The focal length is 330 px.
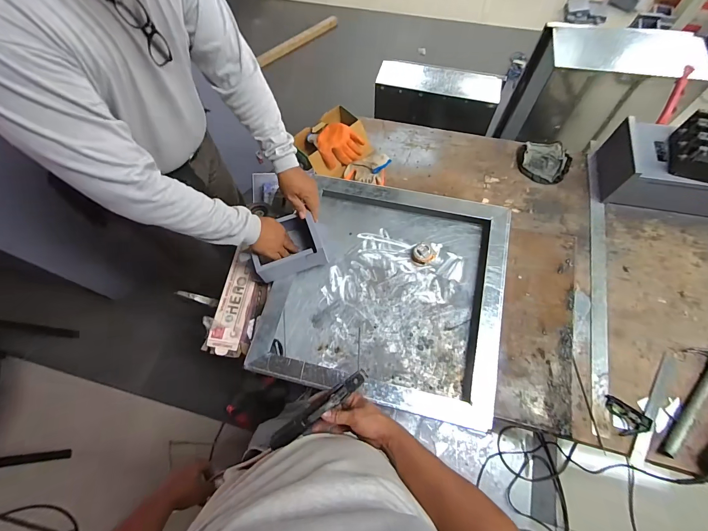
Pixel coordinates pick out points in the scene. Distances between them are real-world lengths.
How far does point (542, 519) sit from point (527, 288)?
3.339 feet

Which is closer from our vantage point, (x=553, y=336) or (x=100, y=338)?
(x=553, y=336)

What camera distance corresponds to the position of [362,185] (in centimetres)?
100.2

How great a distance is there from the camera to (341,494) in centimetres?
36.9

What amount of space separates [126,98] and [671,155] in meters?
1.33

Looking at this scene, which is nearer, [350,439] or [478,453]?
[350,439]

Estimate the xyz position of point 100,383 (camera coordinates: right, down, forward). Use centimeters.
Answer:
(-151.1, 70.6, 194.7)

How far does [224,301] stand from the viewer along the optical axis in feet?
2.99

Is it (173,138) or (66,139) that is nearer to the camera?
(66,139)

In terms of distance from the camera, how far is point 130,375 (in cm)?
207.9

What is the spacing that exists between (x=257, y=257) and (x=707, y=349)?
1174 mm

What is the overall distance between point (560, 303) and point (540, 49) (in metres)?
1.12

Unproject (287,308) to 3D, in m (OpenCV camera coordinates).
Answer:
(-0.193, 0.126, 0.949)

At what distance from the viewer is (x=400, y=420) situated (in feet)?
4.63

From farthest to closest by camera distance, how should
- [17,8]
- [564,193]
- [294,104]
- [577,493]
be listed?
1. [294,104]
2. [577,493]
3. [564,193]
4. [17,8]

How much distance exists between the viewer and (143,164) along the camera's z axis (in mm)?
580

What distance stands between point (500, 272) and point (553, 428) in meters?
0.39

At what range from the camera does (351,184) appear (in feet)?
3.31

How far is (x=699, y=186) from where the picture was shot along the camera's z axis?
2.899 feet

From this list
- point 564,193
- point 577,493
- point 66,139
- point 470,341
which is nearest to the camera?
point 66,139

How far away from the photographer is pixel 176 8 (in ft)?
2.00

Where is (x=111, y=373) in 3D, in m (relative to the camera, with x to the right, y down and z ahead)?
(-1.508, 0.670, 2.031)

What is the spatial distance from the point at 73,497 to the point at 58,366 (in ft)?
2.27
